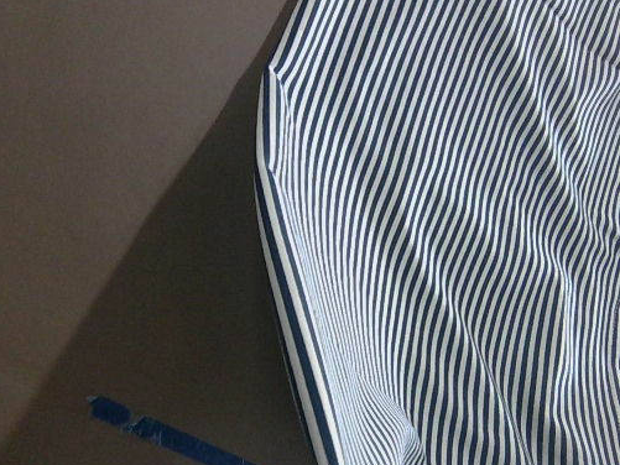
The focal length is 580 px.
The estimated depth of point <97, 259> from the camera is 25.6 cm.
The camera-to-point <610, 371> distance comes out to 38.1 cm.
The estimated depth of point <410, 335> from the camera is 31.4 cm.
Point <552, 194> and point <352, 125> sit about 15.5 cm from each other.
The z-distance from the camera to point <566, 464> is 33.6 cm.
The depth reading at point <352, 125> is 30.8 cm.
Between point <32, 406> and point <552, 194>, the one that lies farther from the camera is point <552, 194>.
